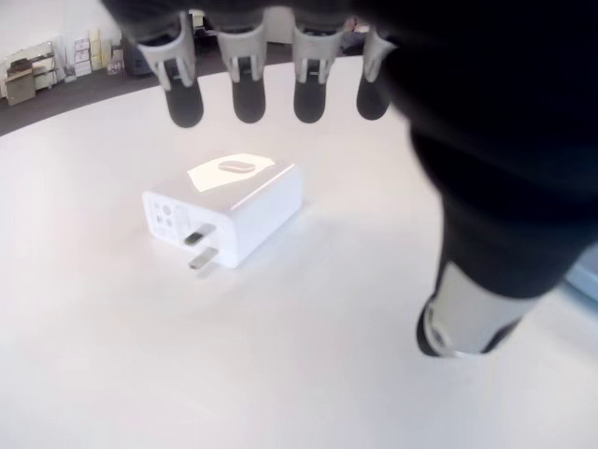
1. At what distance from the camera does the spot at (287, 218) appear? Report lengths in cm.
Roughly 25.5 cm from the viewpoint.
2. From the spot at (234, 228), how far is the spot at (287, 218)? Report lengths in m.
approx 0.055 m
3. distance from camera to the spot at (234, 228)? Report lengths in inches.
About 8.2 in.
